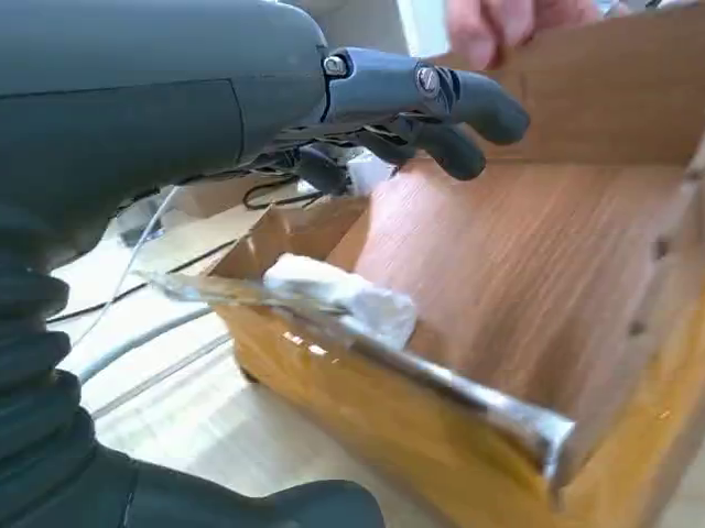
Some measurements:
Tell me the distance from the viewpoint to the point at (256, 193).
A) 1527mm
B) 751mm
B
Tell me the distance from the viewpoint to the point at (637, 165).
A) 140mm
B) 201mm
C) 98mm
B
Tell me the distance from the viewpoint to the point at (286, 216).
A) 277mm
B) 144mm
A
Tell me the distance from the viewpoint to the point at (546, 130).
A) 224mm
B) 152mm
A
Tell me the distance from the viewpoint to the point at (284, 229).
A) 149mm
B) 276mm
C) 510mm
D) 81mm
B
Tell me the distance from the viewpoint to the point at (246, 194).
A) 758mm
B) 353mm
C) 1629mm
A
